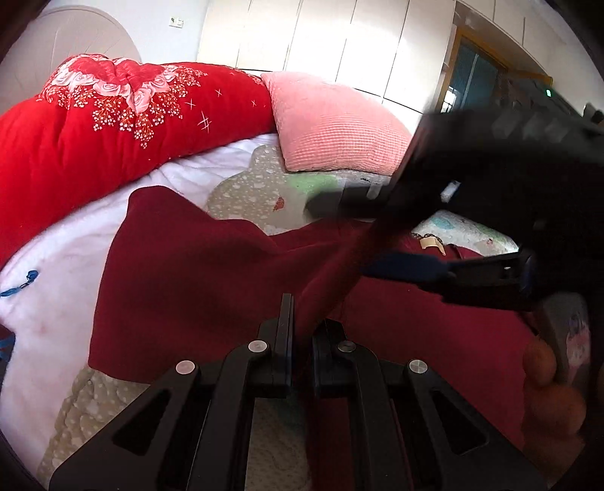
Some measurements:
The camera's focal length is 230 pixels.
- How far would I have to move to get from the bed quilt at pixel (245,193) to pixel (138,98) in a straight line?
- About 0.225 metres, straight-line.
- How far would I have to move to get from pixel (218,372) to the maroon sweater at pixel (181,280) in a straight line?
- About 0.094 metres, straight-line.
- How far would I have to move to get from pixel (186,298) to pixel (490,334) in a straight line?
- About 0.304 metres, straight-line.
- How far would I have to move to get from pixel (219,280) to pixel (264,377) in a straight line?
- About 0.099 metres, straight-line.
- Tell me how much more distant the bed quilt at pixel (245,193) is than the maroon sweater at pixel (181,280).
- Roughly 0.181 metres.
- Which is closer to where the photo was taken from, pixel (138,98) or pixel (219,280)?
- Looks like pixel (219,280).
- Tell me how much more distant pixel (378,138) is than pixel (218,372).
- Pixel (378,138) is 0.351 metres farther back.
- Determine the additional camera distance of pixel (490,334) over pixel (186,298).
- 0.046 metres, approximately.
